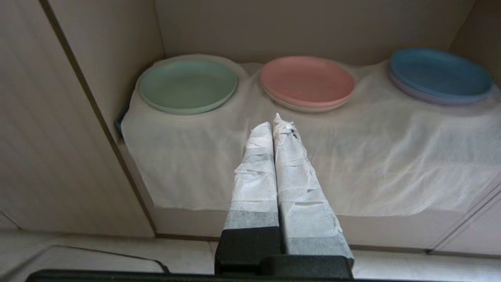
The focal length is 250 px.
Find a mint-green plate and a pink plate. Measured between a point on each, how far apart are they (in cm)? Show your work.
Mint-green plate: pixel (186, 86), depth ≈ 53.3 cm
Pink plate: pixel (305, 80), depth ≈ 54.1 cm
Offset across the image ≈ 25.5 cm
Depth offset = 54.1 - 53.3 = 0.8 cm
Straight-line distance = √(offset across the image² + depth offset²) = √(25.5² + 0.8²) = 25.5 cm
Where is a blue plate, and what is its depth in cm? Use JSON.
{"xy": [437, 73], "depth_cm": 54.9}
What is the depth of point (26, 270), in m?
0.49
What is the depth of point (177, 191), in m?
0.57
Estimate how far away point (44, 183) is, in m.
0.56
